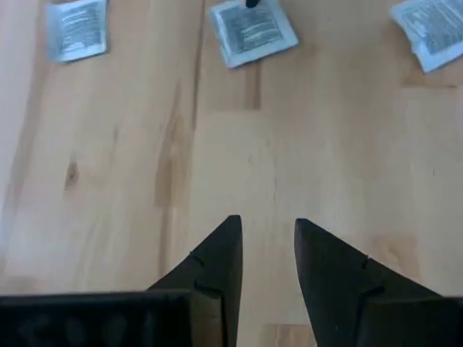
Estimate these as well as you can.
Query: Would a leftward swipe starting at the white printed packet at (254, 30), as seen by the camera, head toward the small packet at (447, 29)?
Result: No
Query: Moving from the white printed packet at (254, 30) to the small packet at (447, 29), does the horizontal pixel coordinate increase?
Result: Yes
